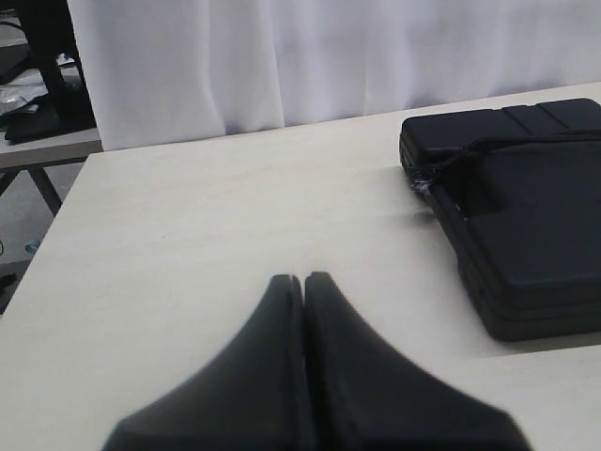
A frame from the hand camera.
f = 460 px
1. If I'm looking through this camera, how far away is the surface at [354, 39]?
645 mm
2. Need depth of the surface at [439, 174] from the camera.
437 mm
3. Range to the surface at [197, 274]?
422 mm
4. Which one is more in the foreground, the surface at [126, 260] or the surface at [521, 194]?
the surface at [521, 194]
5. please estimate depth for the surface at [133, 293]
410 mm
